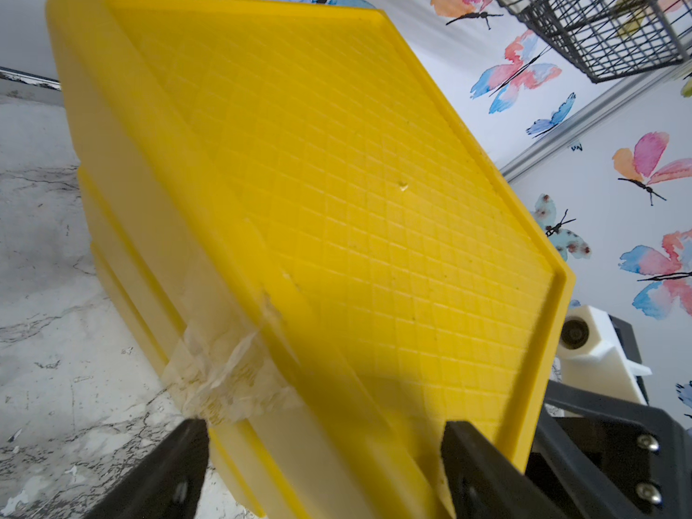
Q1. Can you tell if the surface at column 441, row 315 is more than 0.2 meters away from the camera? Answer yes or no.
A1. No.

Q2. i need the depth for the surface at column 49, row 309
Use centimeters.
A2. 22.1

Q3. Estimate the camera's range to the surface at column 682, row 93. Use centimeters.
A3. 56.5

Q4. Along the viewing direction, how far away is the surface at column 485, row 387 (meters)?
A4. 0.124

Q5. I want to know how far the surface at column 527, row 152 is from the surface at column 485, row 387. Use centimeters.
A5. 74.4

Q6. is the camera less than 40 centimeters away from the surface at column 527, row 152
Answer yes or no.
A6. No.

